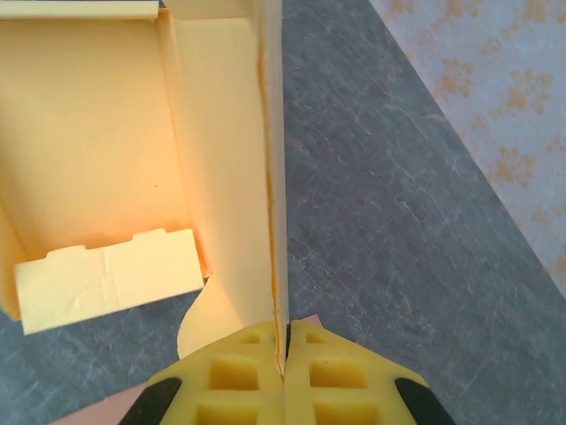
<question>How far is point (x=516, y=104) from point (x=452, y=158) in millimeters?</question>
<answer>96</answer>
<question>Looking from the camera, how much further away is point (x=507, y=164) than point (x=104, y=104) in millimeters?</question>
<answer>270</answer>
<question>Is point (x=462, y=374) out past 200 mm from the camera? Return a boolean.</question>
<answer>true</answer>
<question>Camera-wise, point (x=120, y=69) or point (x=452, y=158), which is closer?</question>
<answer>point (x=120, y=69)</answer>
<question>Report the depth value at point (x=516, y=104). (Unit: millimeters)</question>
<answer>417</answer>
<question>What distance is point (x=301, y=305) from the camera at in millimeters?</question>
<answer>334</answer>
